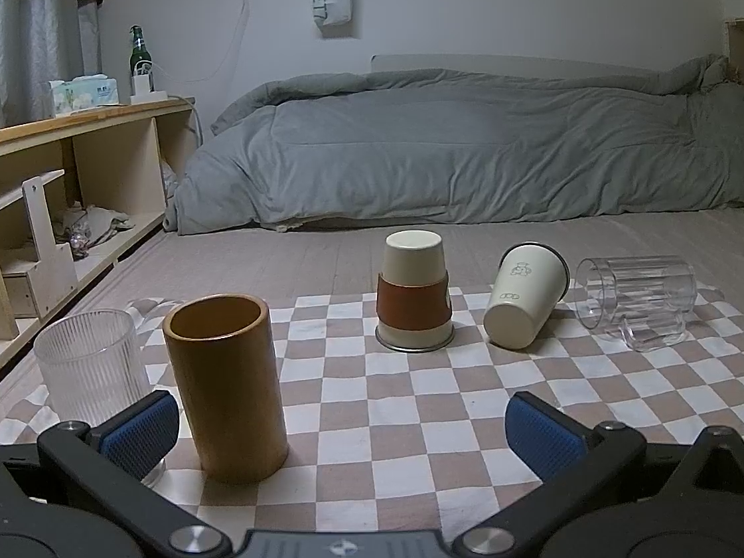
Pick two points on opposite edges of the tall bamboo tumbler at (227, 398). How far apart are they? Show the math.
Real span ~ 13.4 cm
Edges: (212, 296), (241, 483)
Span in the image = sqrt((241 - 212)**2 + (483 - 296)**2) = 189 px
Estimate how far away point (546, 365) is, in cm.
43.4
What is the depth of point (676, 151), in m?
1.14
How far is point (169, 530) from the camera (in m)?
0.06
